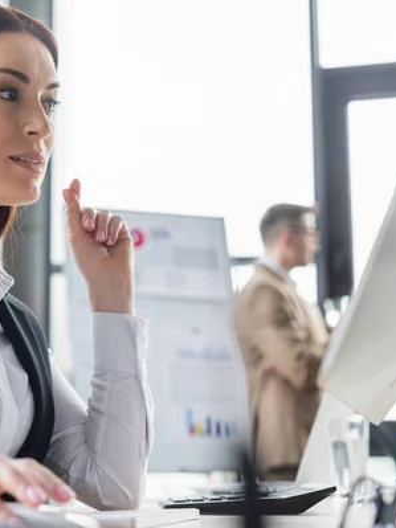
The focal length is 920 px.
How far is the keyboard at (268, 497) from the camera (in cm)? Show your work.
Edge pixels: (167, 499), (325, 498)
Actual span ≈ 20.8 cm
Span in the image = √((325 - 167)² + (499 - 498)²) = 158 px
Distance = focal length · actual span / span in the image = 920 · 20.8 / 158 = 121.1 cm
